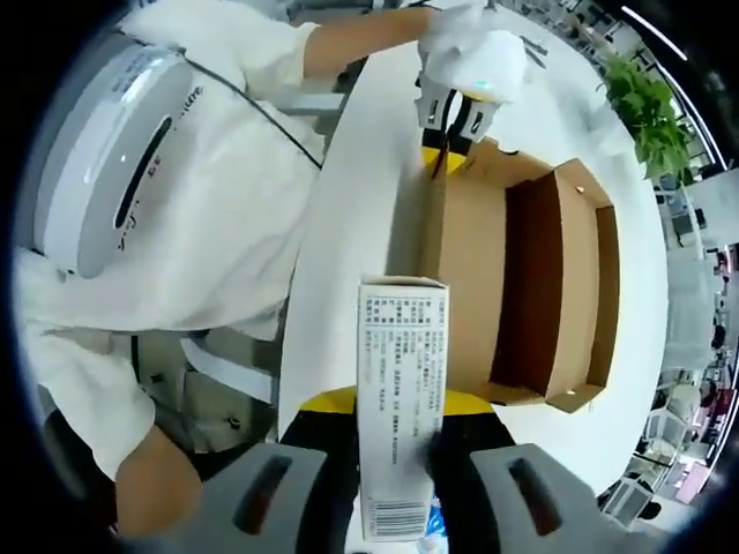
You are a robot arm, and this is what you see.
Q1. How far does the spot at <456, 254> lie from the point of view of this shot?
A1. Approximately 12 inches

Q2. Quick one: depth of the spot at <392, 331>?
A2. Approximately 3 inches

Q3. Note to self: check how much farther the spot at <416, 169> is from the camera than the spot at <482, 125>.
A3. Approximately 4 inches

